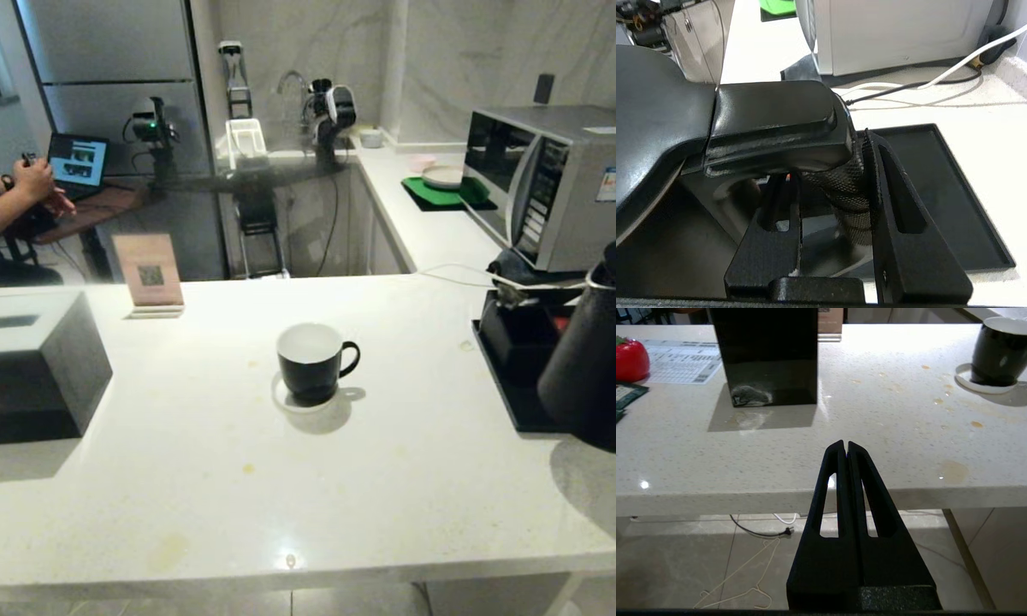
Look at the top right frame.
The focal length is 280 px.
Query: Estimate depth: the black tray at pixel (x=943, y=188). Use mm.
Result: 392 millimetres
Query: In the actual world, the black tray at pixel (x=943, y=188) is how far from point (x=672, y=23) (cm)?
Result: 142.8 centimetres
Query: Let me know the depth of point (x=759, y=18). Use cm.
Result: 94.8 centimetres
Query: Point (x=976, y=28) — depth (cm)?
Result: 56.7 centimetres
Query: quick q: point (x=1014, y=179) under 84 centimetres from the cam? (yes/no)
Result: yes
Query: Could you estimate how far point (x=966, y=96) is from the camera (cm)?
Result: 54.4 centimetres
